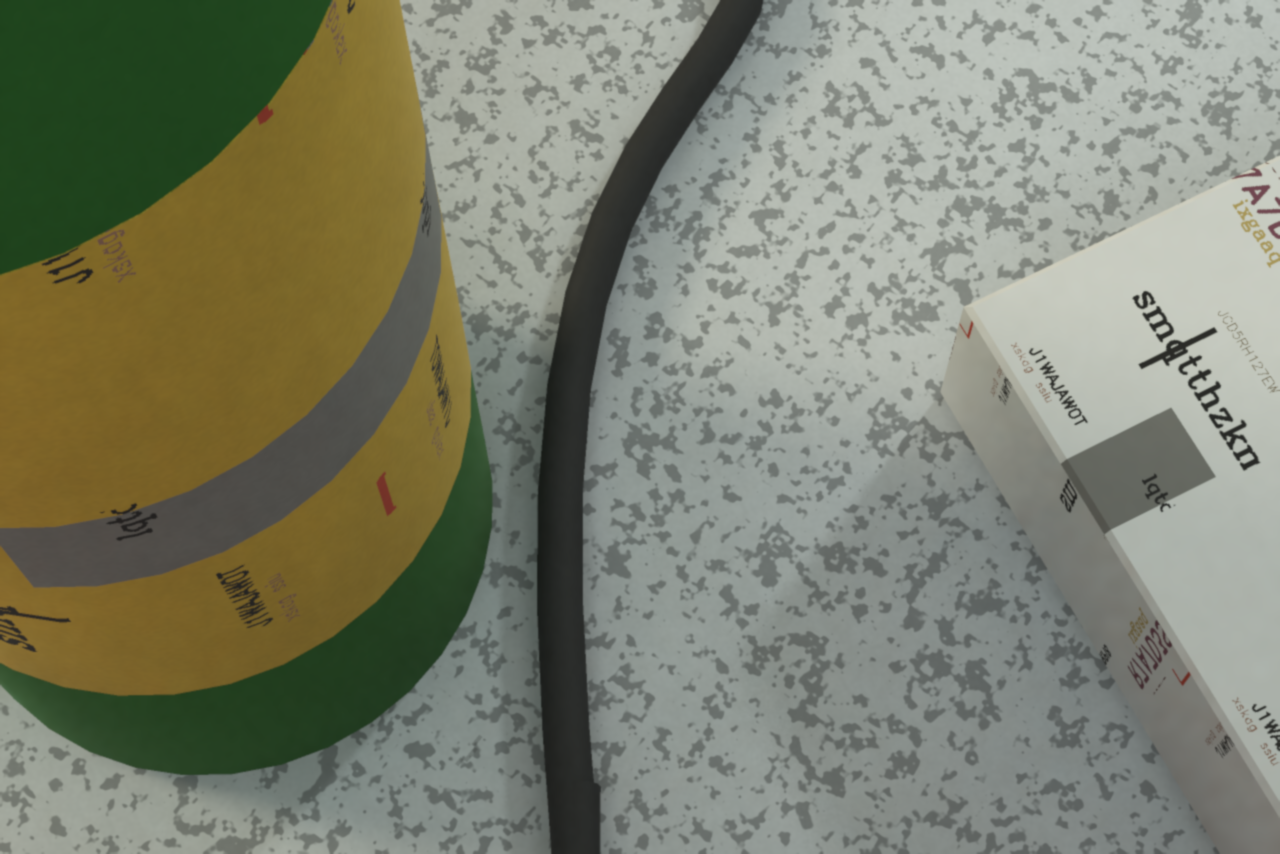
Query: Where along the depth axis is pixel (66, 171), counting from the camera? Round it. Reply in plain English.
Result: Estimated at 0.17 meters.
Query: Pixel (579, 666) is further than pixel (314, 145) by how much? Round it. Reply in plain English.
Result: About 0.12 meters.
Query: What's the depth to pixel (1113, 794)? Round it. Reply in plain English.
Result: Looks like 0.31 meters.
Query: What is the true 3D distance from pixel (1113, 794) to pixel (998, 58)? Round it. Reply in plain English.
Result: Estimated: 0.11 meters.
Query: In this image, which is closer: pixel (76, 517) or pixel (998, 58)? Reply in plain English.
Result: Going with pixel (76, 517).
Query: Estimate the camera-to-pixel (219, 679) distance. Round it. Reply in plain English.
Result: I'd say 0.28 meters.
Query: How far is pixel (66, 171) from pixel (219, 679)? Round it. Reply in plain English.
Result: They're about 0.12 meters apart.
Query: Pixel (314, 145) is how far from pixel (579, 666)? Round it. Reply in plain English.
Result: Approximately 0.13 meters.
